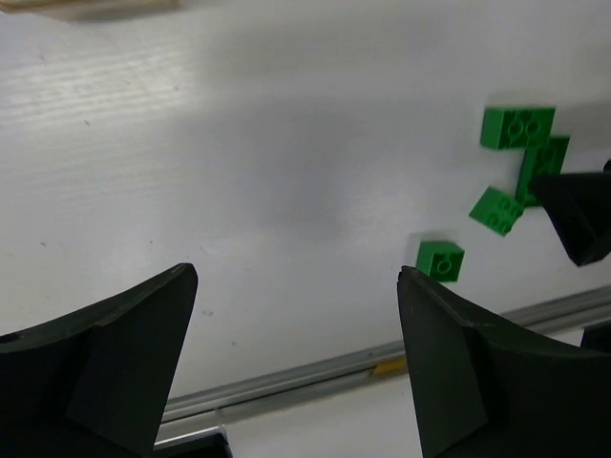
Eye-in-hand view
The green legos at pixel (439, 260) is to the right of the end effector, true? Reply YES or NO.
YES
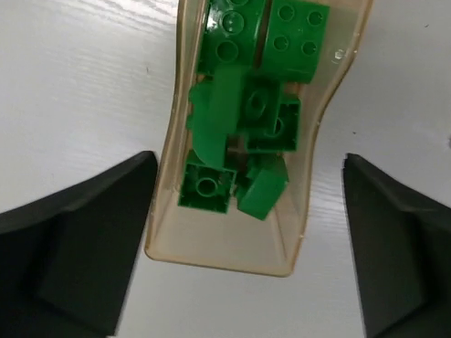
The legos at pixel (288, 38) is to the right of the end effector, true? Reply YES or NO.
YES
